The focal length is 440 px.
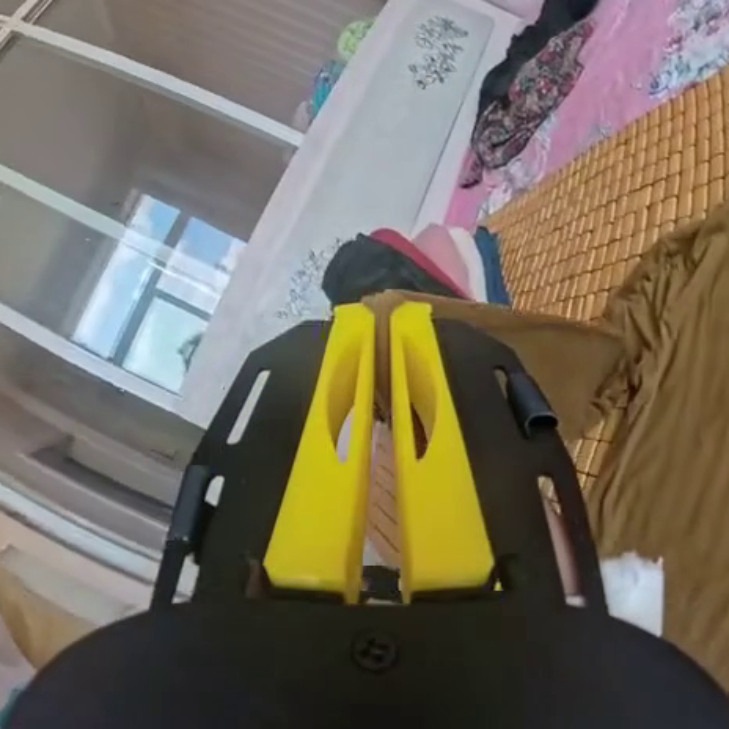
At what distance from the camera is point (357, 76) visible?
139.2 centimetres

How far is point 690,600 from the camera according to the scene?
0.291m

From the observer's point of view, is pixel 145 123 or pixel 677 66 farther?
pixel 145 123

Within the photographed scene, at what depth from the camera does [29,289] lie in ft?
4.528

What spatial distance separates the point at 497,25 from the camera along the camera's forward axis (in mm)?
1450

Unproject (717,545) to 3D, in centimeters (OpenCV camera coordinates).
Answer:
(29.8, 16.7, 29.1)

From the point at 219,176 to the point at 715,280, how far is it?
1.556 metres

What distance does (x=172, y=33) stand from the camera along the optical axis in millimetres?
1432

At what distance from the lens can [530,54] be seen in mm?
1049

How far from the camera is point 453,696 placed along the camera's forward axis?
4.4 centimetres

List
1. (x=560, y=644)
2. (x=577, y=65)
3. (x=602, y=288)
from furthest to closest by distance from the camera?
1. (x=577, y=65)
2. (x=602, y=288)
3. (x=560, y=644)

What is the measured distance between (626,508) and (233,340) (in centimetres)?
118.3

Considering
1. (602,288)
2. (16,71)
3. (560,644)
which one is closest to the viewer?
(560,644)

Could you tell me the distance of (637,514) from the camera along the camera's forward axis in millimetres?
392

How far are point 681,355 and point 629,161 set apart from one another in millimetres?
381

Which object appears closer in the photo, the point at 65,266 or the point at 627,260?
the point at 627,260

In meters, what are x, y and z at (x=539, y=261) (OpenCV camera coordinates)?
(0.333, -0.190, 0.780)

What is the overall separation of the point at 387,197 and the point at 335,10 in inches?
41.04

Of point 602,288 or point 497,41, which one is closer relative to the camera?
point 602,288

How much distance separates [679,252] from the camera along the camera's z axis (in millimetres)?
442

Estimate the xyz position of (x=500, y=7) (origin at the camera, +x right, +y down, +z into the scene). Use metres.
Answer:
(0.595, -1.549, 1.465)

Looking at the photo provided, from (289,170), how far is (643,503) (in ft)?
4.481

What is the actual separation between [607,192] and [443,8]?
1.436 m
